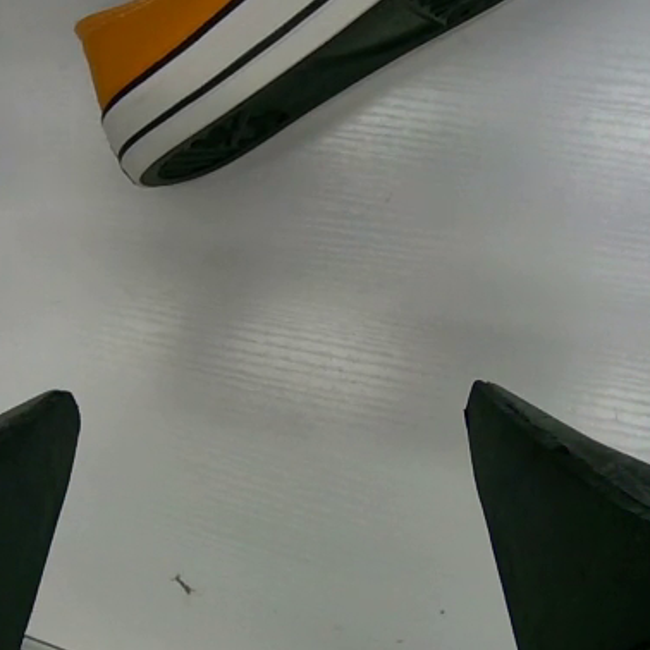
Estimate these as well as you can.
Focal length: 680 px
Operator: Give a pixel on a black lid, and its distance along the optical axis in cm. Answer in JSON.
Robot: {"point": null, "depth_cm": null}
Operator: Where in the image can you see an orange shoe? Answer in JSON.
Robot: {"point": [308, 0]}
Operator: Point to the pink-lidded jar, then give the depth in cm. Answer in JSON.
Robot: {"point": null, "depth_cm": null}
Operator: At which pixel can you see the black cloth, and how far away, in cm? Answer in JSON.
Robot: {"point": null, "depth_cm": null}
